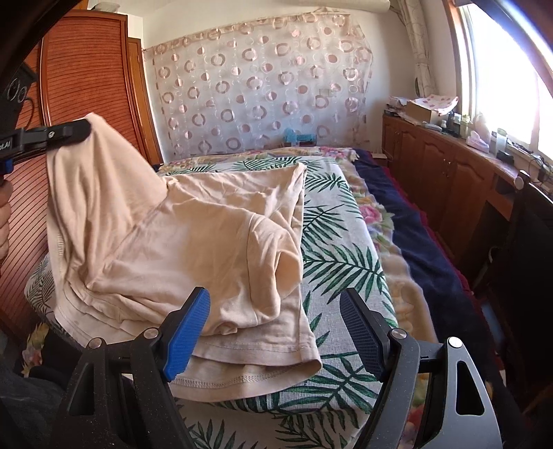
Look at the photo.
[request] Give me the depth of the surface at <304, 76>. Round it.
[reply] Depth: 160 cm.
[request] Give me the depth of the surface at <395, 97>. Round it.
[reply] Depth: 148 cm.
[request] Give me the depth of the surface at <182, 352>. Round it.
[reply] Depth: 7 cm.
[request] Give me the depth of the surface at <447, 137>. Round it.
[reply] Depth: 94 cm.
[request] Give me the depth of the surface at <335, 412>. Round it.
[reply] Depth: 12 cm.
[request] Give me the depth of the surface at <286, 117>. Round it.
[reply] Depth: 188 cm.
